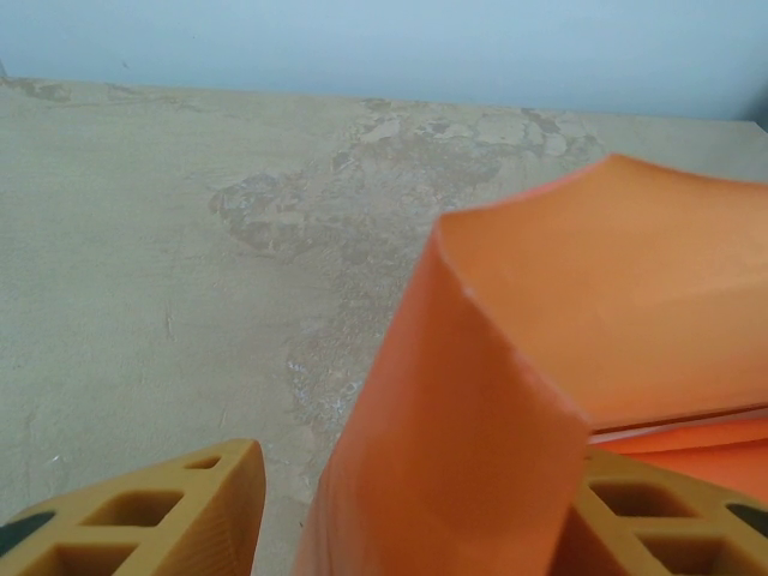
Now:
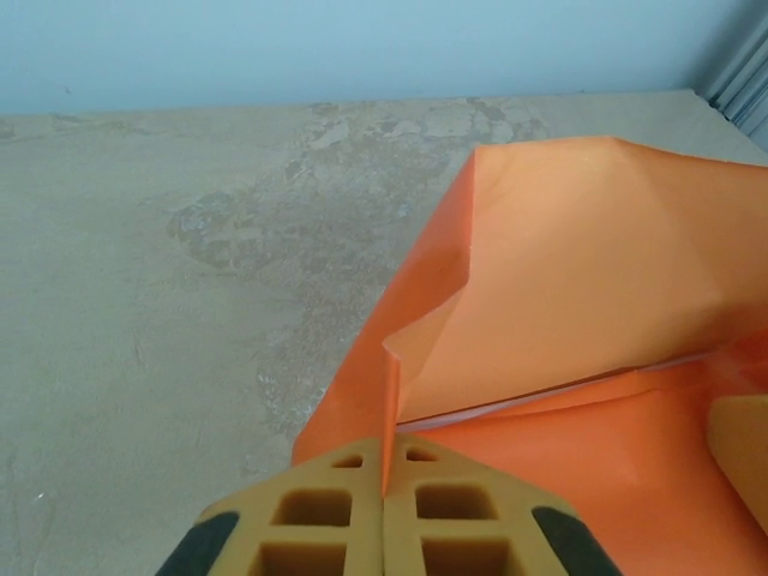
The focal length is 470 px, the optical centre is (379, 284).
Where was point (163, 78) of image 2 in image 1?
[219, 60]
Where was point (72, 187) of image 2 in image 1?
[120, 155]
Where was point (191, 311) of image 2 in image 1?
[225, 289]
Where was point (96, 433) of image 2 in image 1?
[117, 402]
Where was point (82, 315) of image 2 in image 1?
[116, 280]
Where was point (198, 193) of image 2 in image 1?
[243, 173]
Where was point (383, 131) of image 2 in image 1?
[434, 132]
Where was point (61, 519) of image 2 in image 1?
[73, 485]
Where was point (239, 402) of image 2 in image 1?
[266, 387]
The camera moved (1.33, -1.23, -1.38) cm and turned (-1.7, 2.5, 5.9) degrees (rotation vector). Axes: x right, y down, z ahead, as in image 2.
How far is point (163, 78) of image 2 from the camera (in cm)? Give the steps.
Same point in image 1: (219, 60)
Lens distortion: small
Without the rotation = (219, 60) rotated by (1.7, -2.5, -5.9) degrees = (169, 58)
Disparity in y = 58 − 78 = -20 px
Pixels from centre = 58 − 284 = -226 px
Depth = (focal length × move down − pixels from centre × move ahead) ÷ disparity = (470 × (-1.23) − (-226) × (-1.38)) ÷ (-20) = (-578.1 − 311.88) ÷ (-20) = -889.98 ÷ (-20) = 44.5 cm
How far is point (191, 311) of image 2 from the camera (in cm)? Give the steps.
Same point in image 1: (225, 289)
Lens distortion: small
Without the rotation = (225, 289) rotated by (1.7, -2.5, -5.9) degrees = (203, 292)
Disparity in y = 292 − 311 = -19 px
Pixels from centre = 292 − 284 = 8 px
Depth = (focal length × move down − pixels from centre × move ahead) ÷ disparity = (470 × (-1.23) − 8 × (-1.38)) ÷ (-19) = (-578.1 − (-11.04)) ÷ (-19) = -567.06 ÷ (-19) = 29.8 cm
